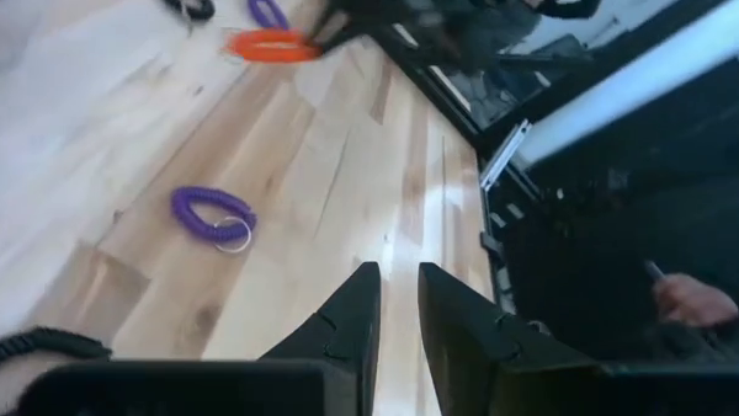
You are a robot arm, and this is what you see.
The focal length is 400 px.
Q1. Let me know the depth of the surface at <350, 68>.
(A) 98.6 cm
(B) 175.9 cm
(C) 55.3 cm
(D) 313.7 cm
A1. C

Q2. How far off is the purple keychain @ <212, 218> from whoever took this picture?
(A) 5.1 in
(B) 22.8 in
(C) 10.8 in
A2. C

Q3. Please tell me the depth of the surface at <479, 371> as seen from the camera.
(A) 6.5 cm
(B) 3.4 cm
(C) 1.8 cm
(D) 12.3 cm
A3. A

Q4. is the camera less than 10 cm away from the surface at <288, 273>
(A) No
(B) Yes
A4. A

